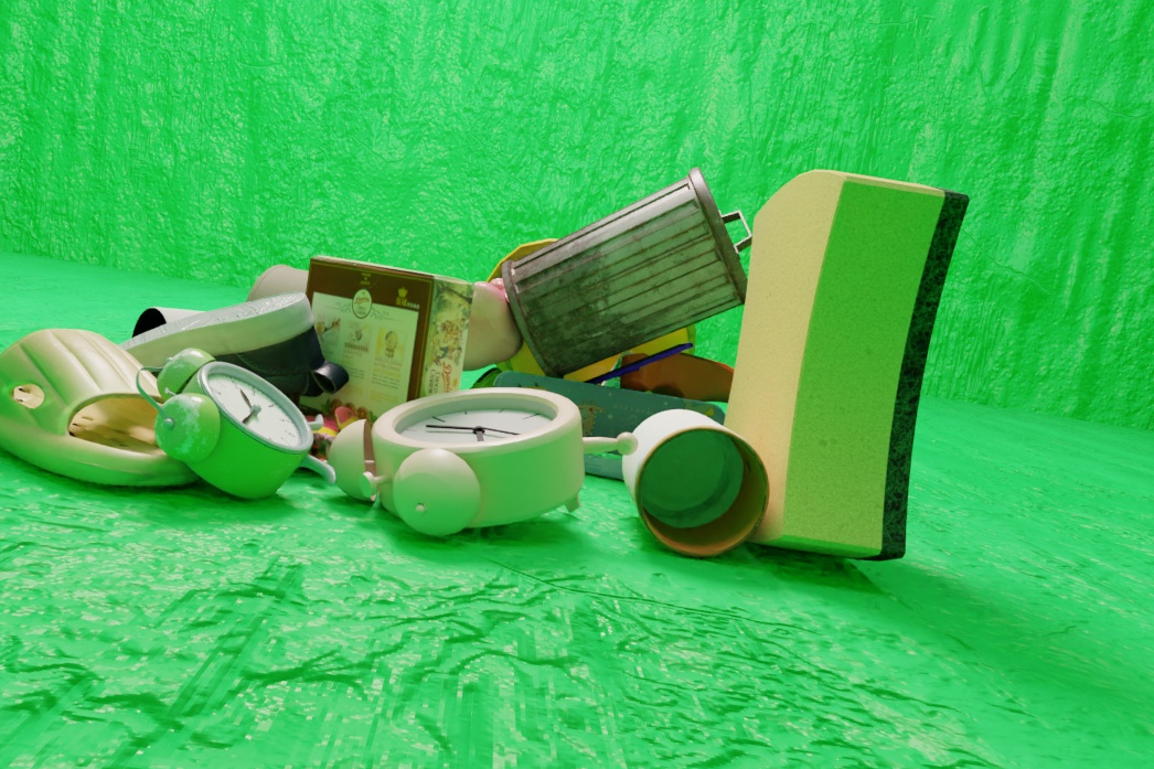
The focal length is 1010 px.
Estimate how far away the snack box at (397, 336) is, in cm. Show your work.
Endpoints: (304, 293), (472, 292)
Actual size ≈ 12.5 cm
Size in the image = √((472 - 304)² + (293 - 292)²) = 168 px
Distance = focal length · actual size / size in the image = 1010 · 12.5 / 168 = 75.1 cm
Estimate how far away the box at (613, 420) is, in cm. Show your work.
Endpoints: (476, 381), (723, 421)
Actual size ≈ 21.5 cm
Size in the image = √((723 - 476)² + (421 - 381)²) = 250 px
Distance = focal length · actual size / size in the image = 1010 · 21.5 / 250 = 86.9 cm
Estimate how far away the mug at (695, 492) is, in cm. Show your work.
Endpoints: (693, 410), (693, 556)
Actual size ≈ 9.6 cm
Size in the image = 556 - 410 = 146 px
Distance = focal length · actual size / size in the image = 1010 · 9.6 / 146 = 66.4 cm
